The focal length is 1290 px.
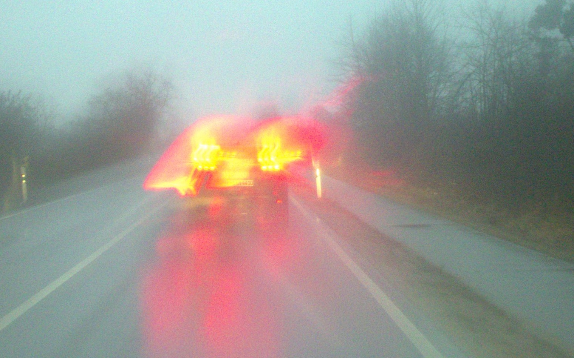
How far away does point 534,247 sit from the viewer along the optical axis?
21960 mm

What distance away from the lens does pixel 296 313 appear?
21.5m

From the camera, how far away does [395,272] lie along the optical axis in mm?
16087

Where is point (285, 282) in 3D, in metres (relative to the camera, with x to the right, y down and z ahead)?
(-0.02, 1.72, 21.55)

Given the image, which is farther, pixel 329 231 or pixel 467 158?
pixel 467 158

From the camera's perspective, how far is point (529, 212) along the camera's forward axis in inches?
1052

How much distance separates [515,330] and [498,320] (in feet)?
1.97

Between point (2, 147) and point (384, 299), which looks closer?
point (384, 299)

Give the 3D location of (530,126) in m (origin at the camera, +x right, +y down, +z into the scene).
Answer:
(10.20, -2.19, 54.38)

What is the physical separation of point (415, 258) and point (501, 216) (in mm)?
9257

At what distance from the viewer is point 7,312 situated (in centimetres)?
1116

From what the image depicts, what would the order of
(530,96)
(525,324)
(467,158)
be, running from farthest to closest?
(530,96)
(467,158)
(525,324)

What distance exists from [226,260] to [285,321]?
1.40 metres

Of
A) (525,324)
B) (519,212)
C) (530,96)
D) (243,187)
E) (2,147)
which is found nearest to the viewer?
(525,324)

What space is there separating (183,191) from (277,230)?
5.51 ft

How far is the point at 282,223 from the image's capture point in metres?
21.5

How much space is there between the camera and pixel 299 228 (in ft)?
70.5

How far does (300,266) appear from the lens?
21.5 meters

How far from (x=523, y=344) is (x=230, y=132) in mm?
11205

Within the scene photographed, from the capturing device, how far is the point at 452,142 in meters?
47.0

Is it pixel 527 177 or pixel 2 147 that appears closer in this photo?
pixel 527 177

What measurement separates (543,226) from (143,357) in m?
17.2

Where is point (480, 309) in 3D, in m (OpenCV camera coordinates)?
(2.00, 1.35, 13.45)
